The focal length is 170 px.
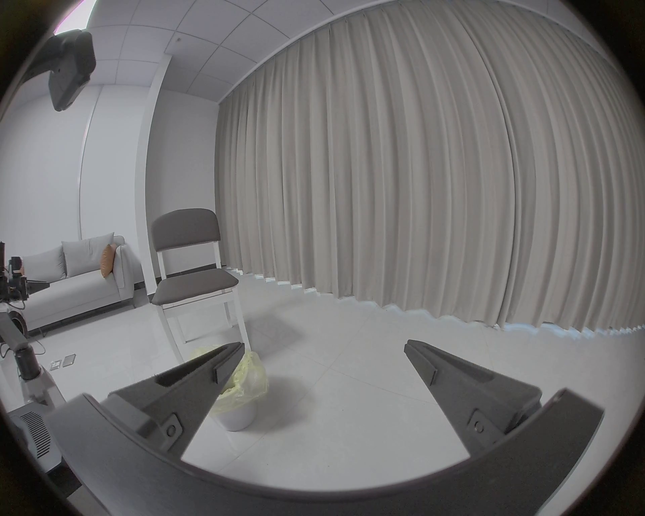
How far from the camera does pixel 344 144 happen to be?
4.094 ft

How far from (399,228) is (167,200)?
288.7cm

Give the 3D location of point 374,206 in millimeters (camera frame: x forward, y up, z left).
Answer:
(1228, 387, -389)

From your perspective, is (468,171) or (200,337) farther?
(200,337)

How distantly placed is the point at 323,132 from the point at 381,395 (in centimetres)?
182.6

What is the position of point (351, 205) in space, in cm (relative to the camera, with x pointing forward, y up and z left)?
(136.2, 42.6, -23.8)

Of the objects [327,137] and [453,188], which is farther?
[327,137]

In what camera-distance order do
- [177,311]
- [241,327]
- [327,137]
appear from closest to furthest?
[177,311], [241,327], [327,137]

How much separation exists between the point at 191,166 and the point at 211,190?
0.496 m

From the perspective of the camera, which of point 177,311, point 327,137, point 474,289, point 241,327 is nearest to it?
point 177,311

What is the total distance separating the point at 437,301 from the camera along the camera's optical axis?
3.453 feet

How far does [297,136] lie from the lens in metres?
1.407

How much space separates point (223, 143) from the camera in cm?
218.2

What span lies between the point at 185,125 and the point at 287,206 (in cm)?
234.0

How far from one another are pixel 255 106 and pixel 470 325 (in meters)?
3.150

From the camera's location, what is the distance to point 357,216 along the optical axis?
51.80 inches

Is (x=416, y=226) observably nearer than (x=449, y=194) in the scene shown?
No

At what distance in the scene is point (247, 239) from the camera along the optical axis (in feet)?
7.113

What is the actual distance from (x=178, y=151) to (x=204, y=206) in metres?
0.949

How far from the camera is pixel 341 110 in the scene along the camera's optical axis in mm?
1178

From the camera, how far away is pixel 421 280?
1125mm

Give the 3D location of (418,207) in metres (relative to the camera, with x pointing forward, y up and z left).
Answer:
(1.016, 0.333, -0.620)

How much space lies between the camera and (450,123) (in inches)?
29.58
